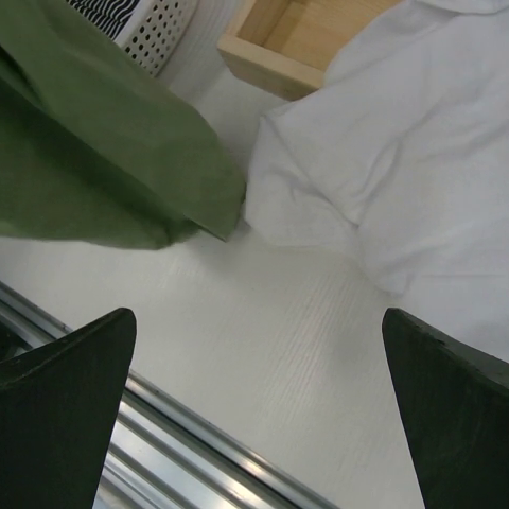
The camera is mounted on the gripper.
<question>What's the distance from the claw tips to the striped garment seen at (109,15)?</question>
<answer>42.1 cm</answer>
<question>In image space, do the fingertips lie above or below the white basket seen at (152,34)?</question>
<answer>Below</answer>
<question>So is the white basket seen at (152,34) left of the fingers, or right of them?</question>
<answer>Left</answer>
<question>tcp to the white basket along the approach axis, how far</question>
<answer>34.1 cm</answer>
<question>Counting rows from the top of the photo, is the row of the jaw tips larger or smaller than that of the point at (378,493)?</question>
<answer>Smaller</answer>
